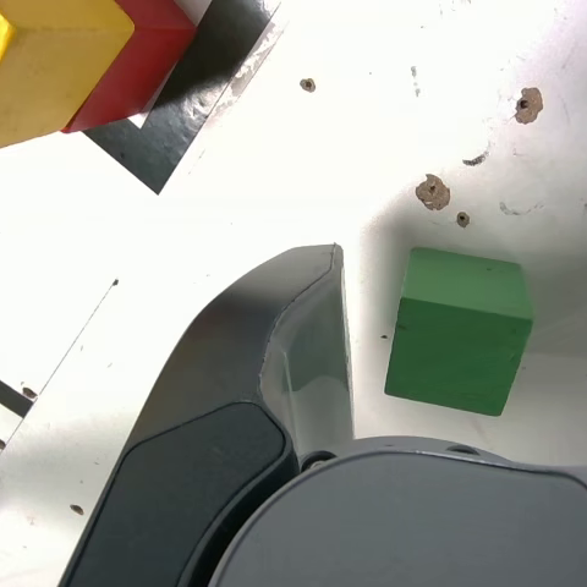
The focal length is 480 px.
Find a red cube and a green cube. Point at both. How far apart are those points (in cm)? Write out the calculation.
Red cube: at (136, 54), depth ≈ 13.5 cm
Green cube: at (460, 330), depth ≈ 14.7 cm
Offset in the image plane ≈ 12.4 cm
Depth offset = 14.7 − 13.5 = 1.2 cm
Total distance = √(offset in the image plane² + depth offset²) = √(12.4² + 1.2²) = 12.5 cm
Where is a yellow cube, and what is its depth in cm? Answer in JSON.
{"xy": [17, 59], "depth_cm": 9.6}
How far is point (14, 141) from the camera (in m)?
0.122
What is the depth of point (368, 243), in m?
0.183
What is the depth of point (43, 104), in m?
0.118
